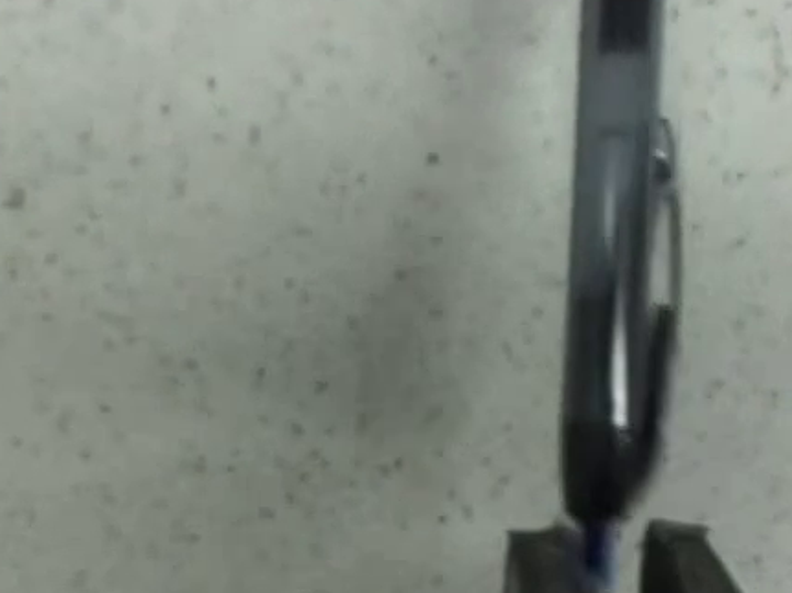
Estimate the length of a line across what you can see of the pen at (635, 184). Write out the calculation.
Physical size ≈ 1.3 cm
Edges: (572, 183), (673, 186)
Size in pixels = √((673 − 572)² + (186 − 183)²) = 101 px
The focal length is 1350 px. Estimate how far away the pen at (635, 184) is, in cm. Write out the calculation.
Distance = focal length × physical size ÷ size in pixels = 1350 × 1.3 ÷ 101 = 17.4 cm
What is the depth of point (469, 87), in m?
0.192
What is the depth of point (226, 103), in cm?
19.0
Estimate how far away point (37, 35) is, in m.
0.184
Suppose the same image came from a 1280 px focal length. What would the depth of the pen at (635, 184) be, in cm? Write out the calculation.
Distance = focal length × physical size ÷ size in pixels = 1280 × 1.3 ÷ 101 = 16.5 cm
